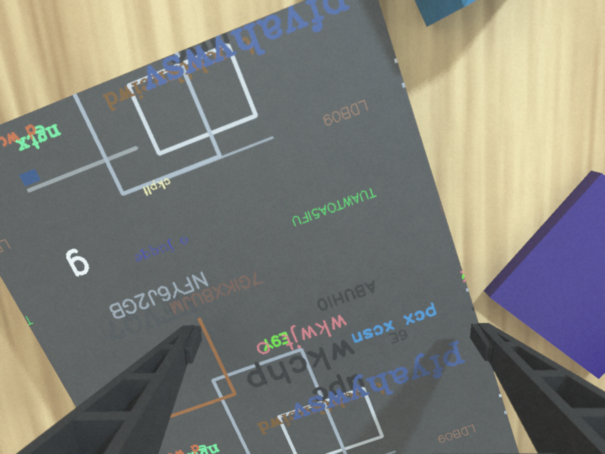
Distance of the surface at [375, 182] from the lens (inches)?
6.2 in, roughly.

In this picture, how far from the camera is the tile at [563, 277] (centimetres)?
18.2 cm.

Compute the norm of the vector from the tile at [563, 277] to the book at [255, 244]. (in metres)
About 0.116 m, straight-line.

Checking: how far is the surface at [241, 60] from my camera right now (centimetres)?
It's roughly 14.7 cm from the lens.

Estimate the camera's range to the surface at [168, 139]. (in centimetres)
I'd estimate 15.3 cm.

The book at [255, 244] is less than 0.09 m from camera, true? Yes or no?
no

